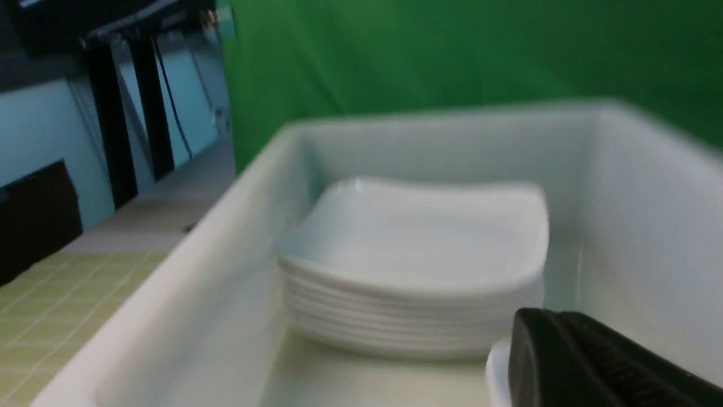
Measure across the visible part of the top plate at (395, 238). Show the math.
Physical span ≈ 23.7 cm
Edges: (287, 234), (547, 242)
Span in pixels = √((547 - 287)² + (242 - 234)²) = 260 px
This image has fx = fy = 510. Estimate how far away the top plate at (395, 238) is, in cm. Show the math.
Distance from the camera = focal length × physical span / span in pixels = 510 × 23.7 / 260 = 46.5 cm
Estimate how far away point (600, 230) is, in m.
0.582
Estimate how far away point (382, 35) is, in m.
0.605
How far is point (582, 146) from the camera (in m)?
0.588
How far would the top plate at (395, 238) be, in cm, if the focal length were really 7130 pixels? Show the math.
Distance from the camera = focal length × physical span / span in pixels = 7130 × 23.7 / 260 = 649.9 cm
